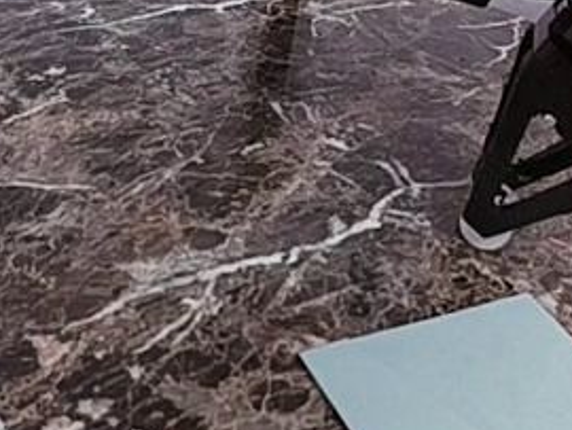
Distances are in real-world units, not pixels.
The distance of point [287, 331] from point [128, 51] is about 9.7 inches.
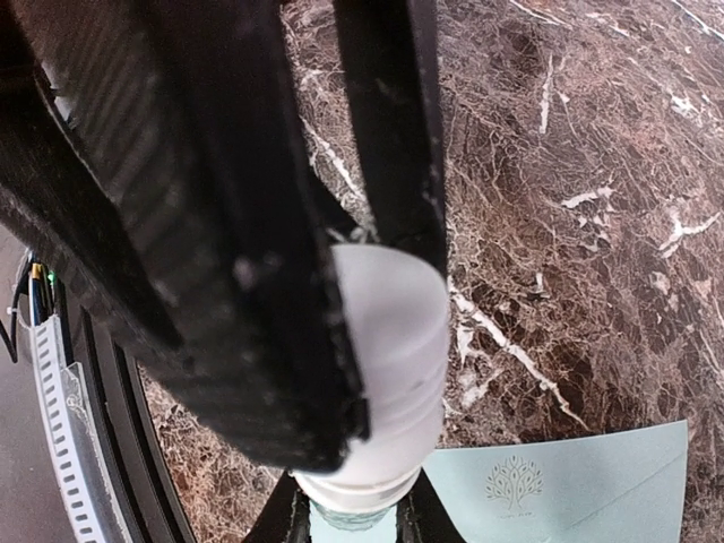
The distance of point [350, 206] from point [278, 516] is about 7.7 inches.
